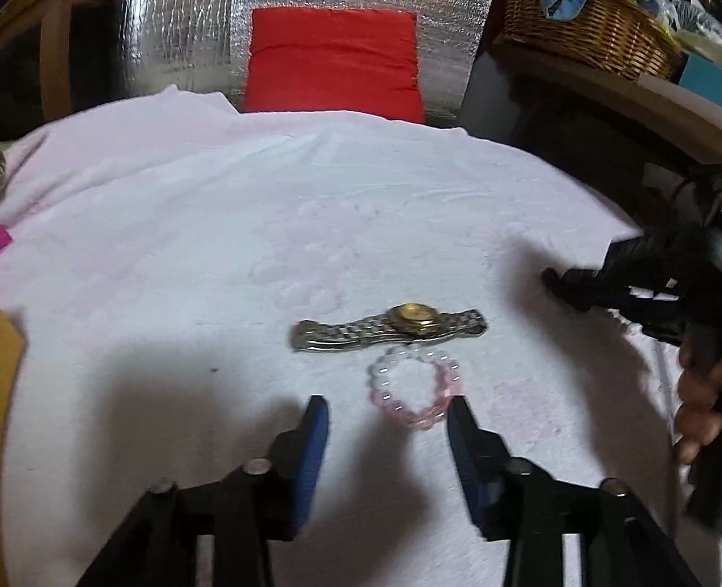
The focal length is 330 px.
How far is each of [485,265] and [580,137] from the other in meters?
0.90

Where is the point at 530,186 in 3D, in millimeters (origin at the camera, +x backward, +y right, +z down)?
(-416, 240, -160)

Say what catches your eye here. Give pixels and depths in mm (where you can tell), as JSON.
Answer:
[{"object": "pale pink cloth", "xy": [181, 252], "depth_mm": 217}, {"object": "pink bead bracelet", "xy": [415, 390]}, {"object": "gold-faced watch", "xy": [388, 328], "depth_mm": 179}]

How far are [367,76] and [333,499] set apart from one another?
75.0 centimetres

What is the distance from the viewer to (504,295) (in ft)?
0.71

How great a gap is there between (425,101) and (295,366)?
0.93m

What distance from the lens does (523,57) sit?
613 mm

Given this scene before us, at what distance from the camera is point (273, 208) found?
10.47 inches

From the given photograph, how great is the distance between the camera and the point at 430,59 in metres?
0.75

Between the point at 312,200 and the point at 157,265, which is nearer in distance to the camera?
the point at 157,265

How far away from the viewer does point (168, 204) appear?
10.57 inches

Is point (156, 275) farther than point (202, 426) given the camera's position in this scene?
Yes

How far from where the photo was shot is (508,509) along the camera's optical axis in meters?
0.06

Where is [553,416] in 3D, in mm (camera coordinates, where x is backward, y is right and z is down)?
(-149, 104, 65)

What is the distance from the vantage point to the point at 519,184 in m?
0.41

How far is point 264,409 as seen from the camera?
14.2cm

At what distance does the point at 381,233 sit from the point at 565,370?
0.16 meters

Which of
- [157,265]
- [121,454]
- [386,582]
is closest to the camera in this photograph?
[386,582]
